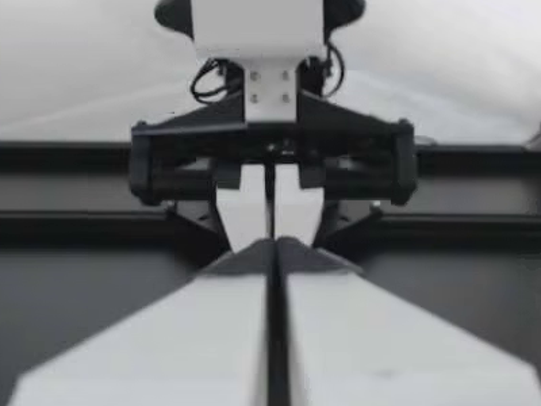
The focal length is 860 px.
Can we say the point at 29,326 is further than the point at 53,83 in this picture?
No

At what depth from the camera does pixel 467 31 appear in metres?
0.94

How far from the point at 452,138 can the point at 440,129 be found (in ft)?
0.06

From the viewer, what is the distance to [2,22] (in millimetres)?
931

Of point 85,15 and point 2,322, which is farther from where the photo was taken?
point 85,15

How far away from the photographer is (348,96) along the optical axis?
0.96m

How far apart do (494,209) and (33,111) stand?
0.52 meters

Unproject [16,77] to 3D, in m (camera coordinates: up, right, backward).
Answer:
(0.138, -0.279, -0.958)

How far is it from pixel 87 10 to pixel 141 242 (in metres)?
0.29

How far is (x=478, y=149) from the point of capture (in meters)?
0.93

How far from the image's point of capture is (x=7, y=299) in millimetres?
701

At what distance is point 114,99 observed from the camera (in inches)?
38.20

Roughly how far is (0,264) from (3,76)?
288mm

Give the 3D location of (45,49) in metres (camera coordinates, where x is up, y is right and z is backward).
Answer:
(0.167, -0.244, -0.945)

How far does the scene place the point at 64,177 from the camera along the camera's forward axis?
909mm

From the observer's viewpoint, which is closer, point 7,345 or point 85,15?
point 7,345

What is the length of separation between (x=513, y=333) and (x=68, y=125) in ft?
1.84

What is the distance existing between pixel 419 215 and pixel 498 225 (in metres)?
0.07

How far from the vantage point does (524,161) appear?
0.92m

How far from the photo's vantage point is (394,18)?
36.55 inches

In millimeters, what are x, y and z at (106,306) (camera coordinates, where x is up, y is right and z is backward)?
(-83, -131, -690)
